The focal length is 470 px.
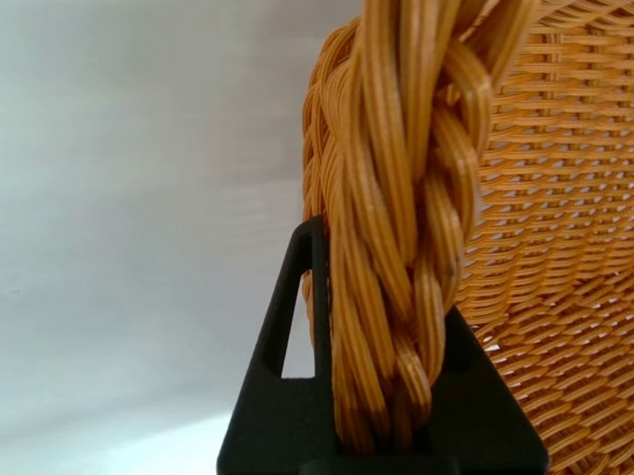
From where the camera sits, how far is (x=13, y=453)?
19.9cm

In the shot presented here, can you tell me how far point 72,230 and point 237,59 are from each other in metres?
0.085

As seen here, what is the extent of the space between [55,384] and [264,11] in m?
0.170

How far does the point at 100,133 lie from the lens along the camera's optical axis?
15.7 centimetres

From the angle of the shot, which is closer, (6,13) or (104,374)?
(6,13)

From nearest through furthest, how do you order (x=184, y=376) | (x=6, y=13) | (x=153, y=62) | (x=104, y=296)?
1. (x=6, y=13)
2. (x=153, y=62)
3. (x=104, y=296)
4. (x=184, y=376)

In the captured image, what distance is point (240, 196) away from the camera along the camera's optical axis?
0.622 ft

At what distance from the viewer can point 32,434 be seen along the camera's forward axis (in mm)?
199

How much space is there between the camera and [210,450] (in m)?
0.250

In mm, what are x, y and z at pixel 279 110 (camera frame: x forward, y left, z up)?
(181, 14, 49)

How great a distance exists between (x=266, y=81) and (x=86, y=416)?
16.6 cm

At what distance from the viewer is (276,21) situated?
0.165 meters

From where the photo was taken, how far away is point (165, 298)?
0.196 m

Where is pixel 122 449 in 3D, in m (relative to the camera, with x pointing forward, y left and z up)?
(0.224, 0.095, -0.104)

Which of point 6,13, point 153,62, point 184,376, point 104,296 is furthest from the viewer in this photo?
point 184,376

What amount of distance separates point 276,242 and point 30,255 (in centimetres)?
9.4

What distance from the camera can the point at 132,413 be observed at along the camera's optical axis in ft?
0.710

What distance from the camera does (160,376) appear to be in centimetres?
21.3

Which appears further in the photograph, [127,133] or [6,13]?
[127,133]

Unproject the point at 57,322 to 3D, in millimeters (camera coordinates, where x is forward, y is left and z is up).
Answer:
(181, 102, -34)

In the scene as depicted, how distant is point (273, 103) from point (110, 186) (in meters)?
0.067

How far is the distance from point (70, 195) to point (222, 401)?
129mm
